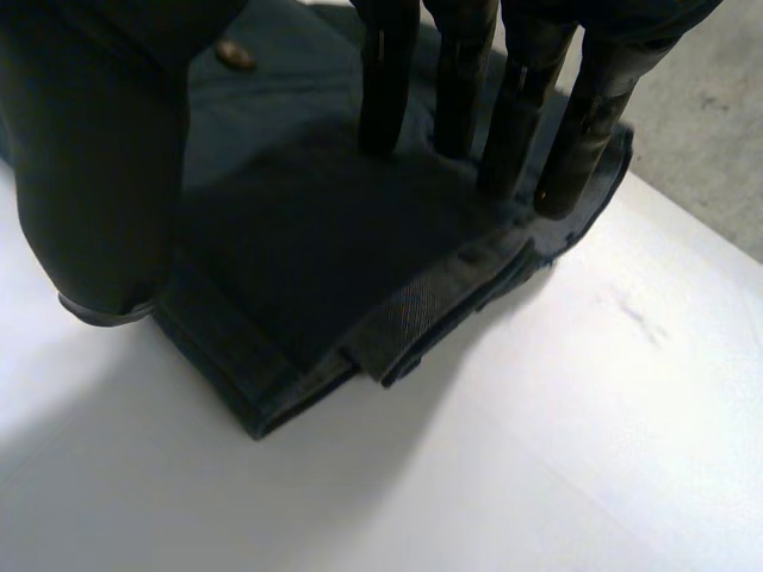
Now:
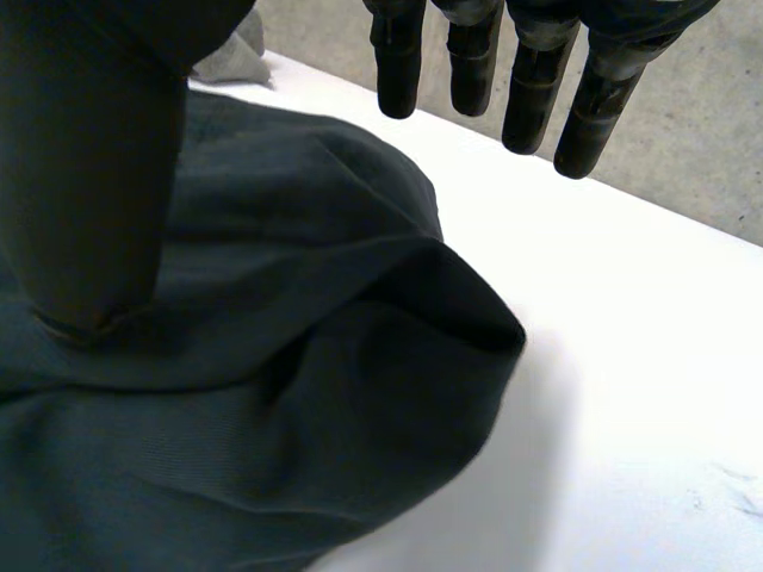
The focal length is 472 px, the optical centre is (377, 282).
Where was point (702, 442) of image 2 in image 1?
[602, 275]
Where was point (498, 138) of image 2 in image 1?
hidden
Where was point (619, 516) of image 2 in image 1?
[556, 296]
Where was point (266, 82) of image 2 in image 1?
out of view
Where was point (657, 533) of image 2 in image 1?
[576, 308]
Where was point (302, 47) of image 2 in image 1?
out of view
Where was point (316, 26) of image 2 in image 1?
out of view
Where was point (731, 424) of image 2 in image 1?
[618, 271]
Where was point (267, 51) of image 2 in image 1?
out of view
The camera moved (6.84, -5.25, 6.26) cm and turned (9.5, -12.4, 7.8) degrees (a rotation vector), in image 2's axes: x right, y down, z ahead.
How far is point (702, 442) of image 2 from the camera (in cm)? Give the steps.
In image 1: (602, 275)
Lens distortion: small
With the camera's turn undone = (602, 275) rotated by (-9.5, 12.4, -7.8) degrees = (748, 316)
Shift in y = 316 - 442 = -126 px
Pixels from centre = 316 - 282 = 34 px
Depth = (focal length * move down - pixels from centre * move ahead) / shift = (472 * (-5.25) - 34 * 6.26) / (-126) = (-2478 - 212.84) / (-126) = -2690.84 / (-126) = 21.4 cm
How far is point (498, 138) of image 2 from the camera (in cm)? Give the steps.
In image 1: hidden, so can't triangulate
Depth ~ 57.5 cm
